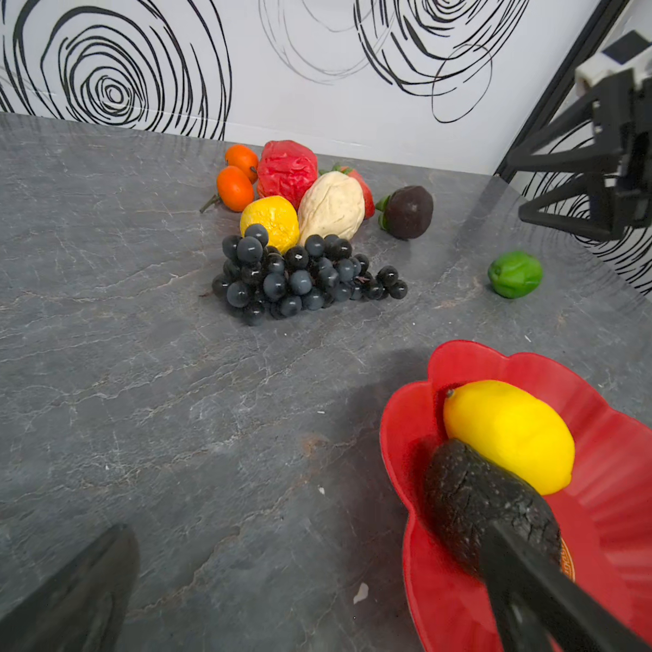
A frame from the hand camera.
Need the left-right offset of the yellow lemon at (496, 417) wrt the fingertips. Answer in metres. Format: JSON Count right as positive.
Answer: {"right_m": 0.117}
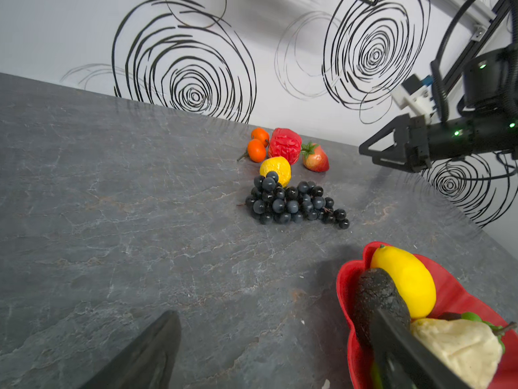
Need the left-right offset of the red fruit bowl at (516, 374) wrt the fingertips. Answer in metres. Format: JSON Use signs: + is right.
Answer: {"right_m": 0.269}
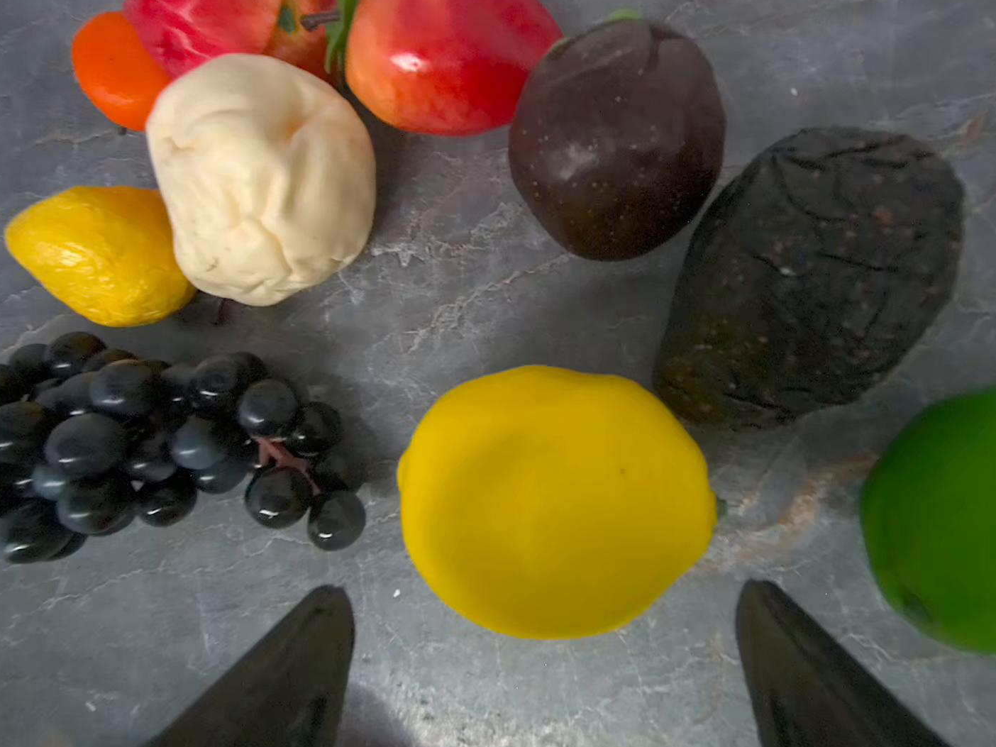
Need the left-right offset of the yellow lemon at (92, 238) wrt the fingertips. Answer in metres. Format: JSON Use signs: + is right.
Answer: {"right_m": -0.159}
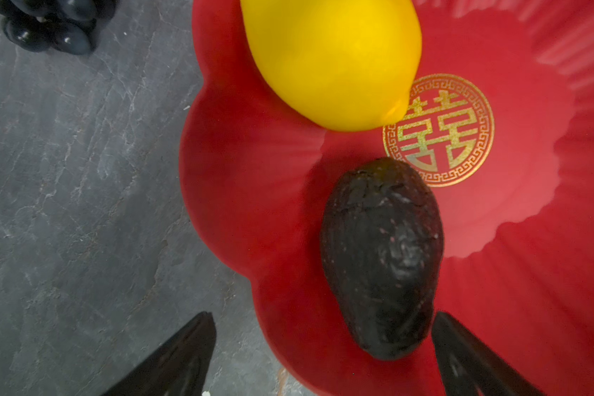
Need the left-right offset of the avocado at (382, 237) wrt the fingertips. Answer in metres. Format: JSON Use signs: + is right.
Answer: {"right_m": 0.022}
